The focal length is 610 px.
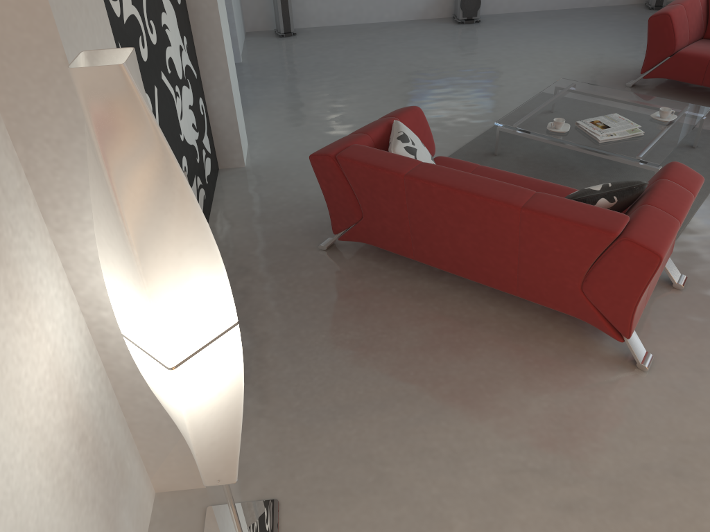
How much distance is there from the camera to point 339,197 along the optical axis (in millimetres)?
3361

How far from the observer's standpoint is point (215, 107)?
442 cm

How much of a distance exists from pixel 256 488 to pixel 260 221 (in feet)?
6.62

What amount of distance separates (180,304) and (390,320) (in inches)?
72.9

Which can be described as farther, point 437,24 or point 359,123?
point 437,24

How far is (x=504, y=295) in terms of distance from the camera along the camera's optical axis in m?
3.34

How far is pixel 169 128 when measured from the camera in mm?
3232

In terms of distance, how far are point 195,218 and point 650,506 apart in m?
2.00

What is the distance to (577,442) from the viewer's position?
256 cm

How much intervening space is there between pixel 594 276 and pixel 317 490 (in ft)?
4.88

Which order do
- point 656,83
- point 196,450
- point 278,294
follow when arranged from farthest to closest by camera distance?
1. point 656,83
2. point 278,294
3. point 196,450

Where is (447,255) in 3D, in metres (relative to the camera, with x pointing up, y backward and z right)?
(0.05, -3.17, 0.48)

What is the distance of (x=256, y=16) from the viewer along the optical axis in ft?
24.9

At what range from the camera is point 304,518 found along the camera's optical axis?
7.66ft

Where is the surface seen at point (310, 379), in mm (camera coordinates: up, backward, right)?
(-537, -2910, -212)

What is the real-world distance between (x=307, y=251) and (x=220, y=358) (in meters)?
2.13

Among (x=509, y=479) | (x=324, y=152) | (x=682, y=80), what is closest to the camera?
(x=509, y=479)

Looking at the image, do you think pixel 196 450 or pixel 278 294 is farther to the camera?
pixel 278 294

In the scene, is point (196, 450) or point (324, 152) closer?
point (196, 450)

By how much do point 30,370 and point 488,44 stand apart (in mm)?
6376

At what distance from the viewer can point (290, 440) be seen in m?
2.63

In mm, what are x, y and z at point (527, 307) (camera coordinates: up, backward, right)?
(-218, -3254, 915)

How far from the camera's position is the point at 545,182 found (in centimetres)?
352
